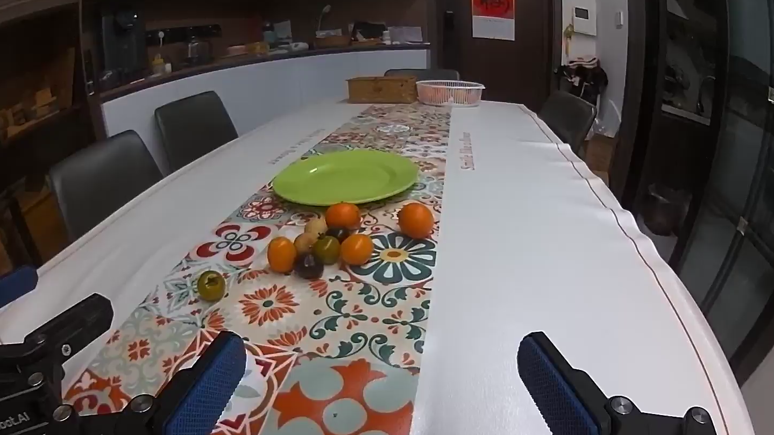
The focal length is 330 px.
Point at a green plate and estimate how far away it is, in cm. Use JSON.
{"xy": [357, 176], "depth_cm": 52.7}
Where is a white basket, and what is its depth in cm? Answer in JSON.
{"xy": [444, 93], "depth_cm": 110.0}
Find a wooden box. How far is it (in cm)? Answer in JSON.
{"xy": [375, 88], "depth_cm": 118.4}
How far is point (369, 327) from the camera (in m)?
0.262
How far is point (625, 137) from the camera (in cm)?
158.1
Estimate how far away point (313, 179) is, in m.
0.523
